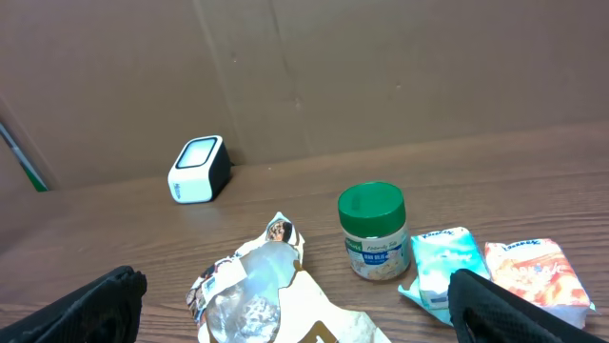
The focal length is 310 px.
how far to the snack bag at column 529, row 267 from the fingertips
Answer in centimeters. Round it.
22

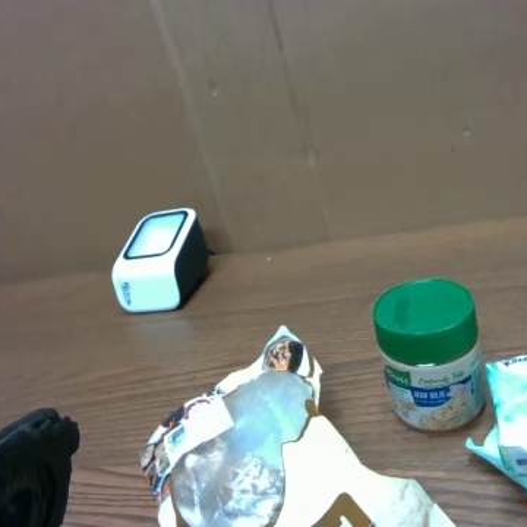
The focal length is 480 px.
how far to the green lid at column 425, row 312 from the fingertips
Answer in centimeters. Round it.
22

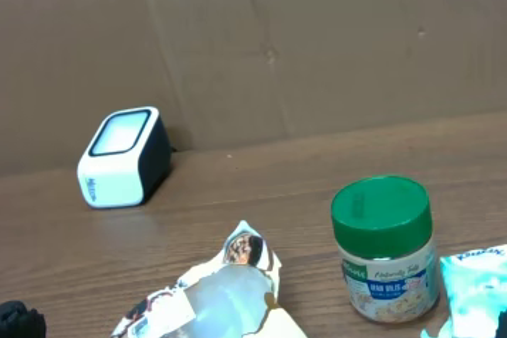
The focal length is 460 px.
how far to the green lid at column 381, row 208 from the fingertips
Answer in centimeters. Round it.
22

